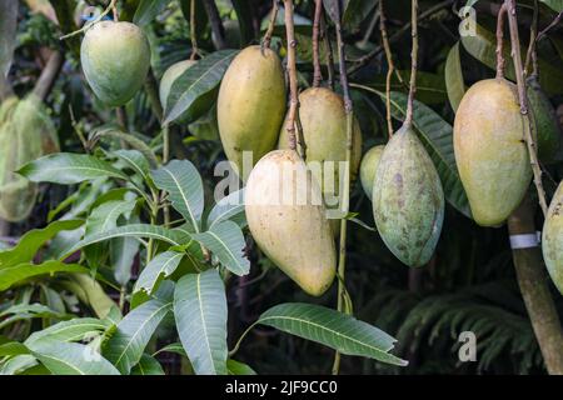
Checking: how far is the thin twig at x=501, y=41 from my camera right now? Measure in cm.
From the viewpoint of this photo, the thin twig at x=501, y=41 is 113.3 cm away.

Work out how far the surface at x=380, y=209 is from the camera's viewpoint. Measure in cm.
The camera is separated from the surface at x=380, y=209 by 111.5 cm.

Which is the closer of the two, the green leaf at x=332, y=330 or the surface at x=538, y=291?
Measured from the camera, the closer of the green leaf at x=332, y=330 and the surface at x=538, y=291 is the green leaf at x=332, y=330.

Work out how far the unripe green mango at x=492, y=150 is from the camera's viewpoint. Measure in cm.
Measured from the camera, the unripe green mango at x=492, y=150 is 109.6 cm away.

